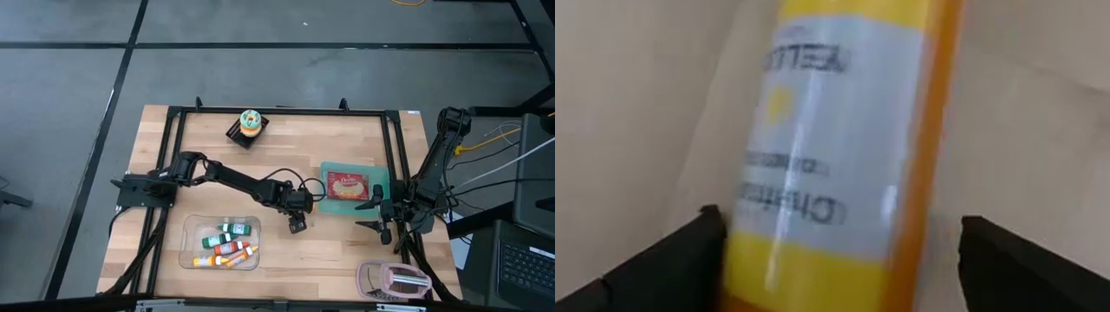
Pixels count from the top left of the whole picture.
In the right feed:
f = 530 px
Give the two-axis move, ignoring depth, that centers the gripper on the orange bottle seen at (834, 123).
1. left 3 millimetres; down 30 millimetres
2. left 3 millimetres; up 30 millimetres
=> 2. left 3 millimetres; up 30 millimetres
